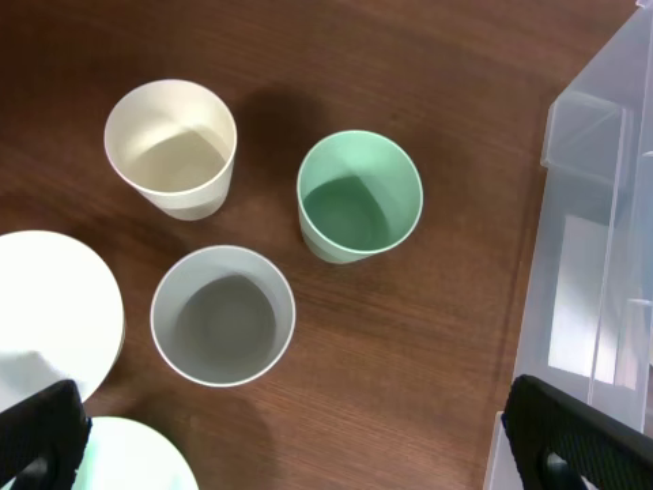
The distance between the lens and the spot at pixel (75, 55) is 361 millimetres.
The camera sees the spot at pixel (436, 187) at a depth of 372 millimetres.
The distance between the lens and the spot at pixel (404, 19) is 413 millimetres.
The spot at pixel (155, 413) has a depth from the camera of 300 millimetres.
